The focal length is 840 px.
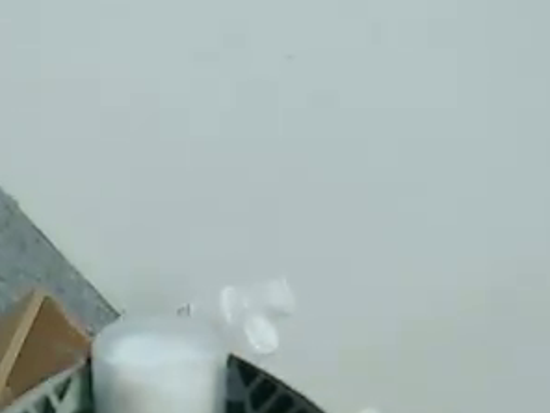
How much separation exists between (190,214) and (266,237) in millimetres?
57

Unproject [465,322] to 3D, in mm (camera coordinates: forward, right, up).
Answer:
(615, 138, -85)

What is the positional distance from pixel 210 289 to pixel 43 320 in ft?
0.70

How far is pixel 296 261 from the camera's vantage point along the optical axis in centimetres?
60.4

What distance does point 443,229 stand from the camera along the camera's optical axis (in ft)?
1.94

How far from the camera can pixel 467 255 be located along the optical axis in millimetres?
597

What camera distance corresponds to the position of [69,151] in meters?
0.59

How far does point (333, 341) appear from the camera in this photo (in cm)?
62.5

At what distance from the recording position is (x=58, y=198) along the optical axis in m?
0.60

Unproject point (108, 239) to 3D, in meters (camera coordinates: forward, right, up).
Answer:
(0.608, -0.122, -0.023)

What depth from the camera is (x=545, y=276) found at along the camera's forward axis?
60.0cm

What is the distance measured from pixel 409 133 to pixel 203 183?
14.4cm

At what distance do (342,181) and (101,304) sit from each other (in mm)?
195

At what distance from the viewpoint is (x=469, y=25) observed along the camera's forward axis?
547mm

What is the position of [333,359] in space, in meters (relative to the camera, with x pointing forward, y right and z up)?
(0.630, 0.045, -0.116)

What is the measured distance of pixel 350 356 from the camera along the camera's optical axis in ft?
2.06

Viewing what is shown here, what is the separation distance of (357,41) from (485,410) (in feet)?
0.96

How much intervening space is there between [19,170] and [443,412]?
0.36 meters
